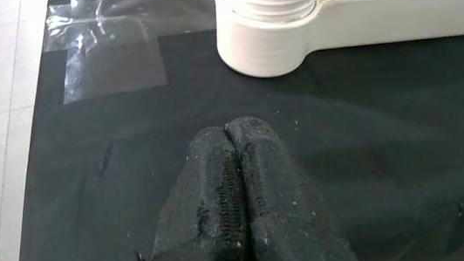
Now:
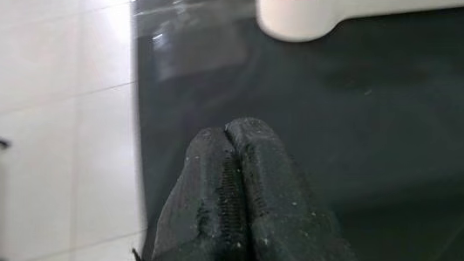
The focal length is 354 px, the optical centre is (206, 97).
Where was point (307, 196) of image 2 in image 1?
on the gripper
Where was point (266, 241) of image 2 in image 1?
on the gripper
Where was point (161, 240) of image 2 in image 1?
on the gripper
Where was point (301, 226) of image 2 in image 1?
on the gripper
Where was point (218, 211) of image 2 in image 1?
on the gripper
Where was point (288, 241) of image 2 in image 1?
on the gripper
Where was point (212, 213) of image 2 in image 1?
on the gripper
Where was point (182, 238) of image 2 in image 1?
on the gripper
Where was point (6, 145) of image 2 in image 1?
out of view
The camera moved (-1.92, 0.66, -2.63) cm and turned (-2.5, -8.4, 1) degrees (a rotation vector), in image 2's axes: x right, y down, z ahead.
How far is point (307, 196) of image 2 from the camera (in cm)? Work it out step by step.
In image 1: it moves with the camera, so can't triangulate
Estimated depth ≈ 6.5 cm
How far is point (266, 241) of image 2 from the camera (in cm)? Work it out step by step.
In image 1: it moves with the camera, so can't triangulate
Estimated depth ≈ 5.8 cm
